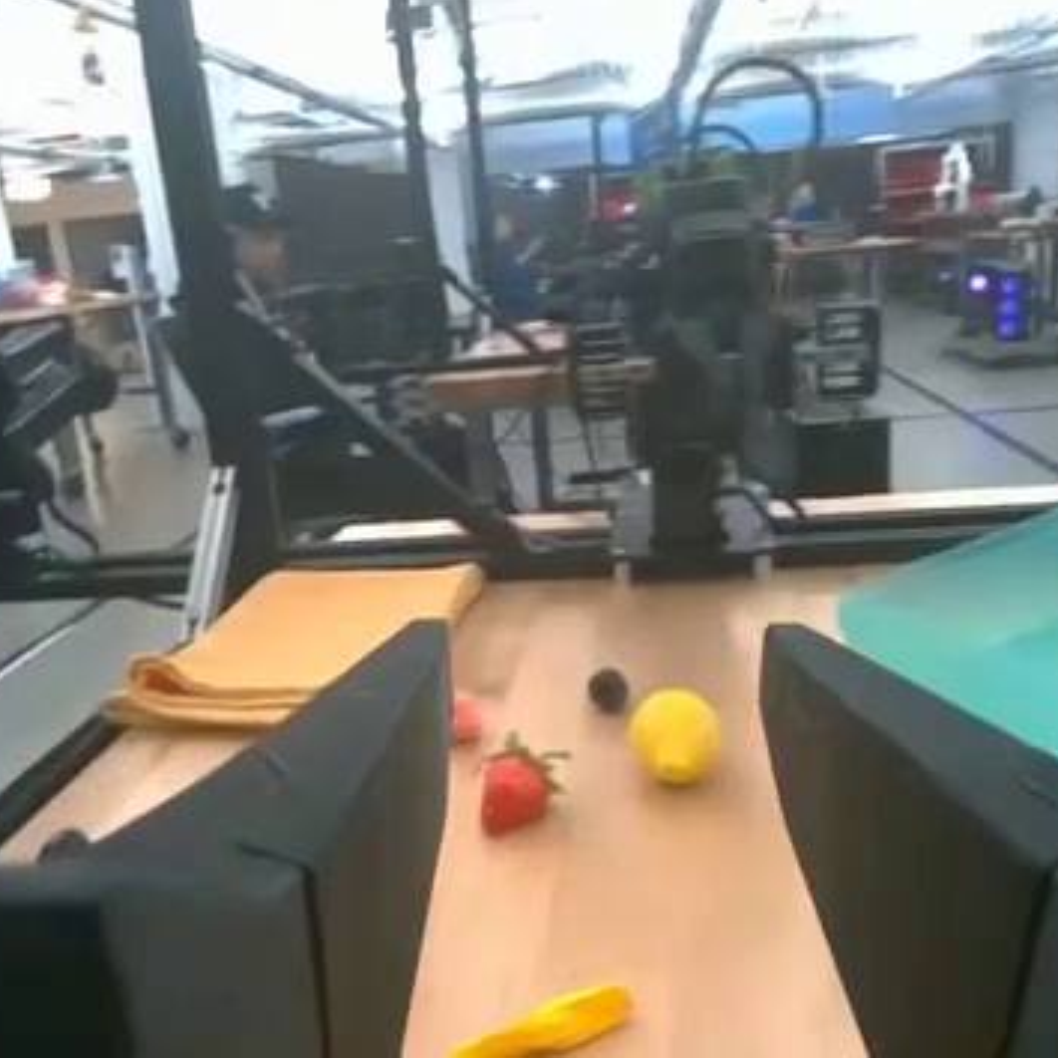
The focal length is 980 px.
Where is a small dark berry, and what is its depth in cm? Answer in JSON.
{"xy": [605, 685], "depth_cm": 55.4}
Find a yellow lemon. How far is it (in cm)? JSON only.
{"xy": [670, 727], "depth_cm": 46.1}
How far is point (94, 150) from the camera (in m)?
5.108
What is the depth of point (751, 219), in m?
0.586
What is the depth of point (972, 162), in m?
4.953
